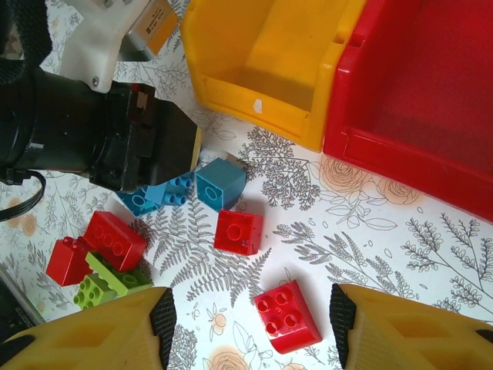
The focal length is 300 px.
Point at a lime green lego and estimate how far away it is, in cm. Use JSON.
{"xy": [127, 283], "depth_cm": 27.7}
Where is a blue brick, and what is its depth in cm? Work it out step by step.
Pixel: (221, 181)
Opposite edges: (197, 171), (240, 196)
Size in the image = √((240 - 197)² + (196 - 171)²) = 50 px
Physical size ≈ 4.2 cm
Distance = focal length × physical size / size in the image = 300 × 4.2 / 50 = 25.2 cm
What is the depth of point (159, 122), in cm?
20.1
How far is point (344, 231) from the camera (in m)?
0.225
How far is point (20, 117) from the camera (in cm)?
14.2
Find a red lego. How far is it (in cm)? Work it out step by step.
Pixel: (291, 329)
Opposite edges: (274, 289), (299, 348)
Size in the image = √((299 - 274)² + (348 - 289)²) = 64 px
Physical size ≈ 4.5 cm
Distance = focal length × physical size / size in the image = 300 × 4.5 / 64 = 21.1 cm
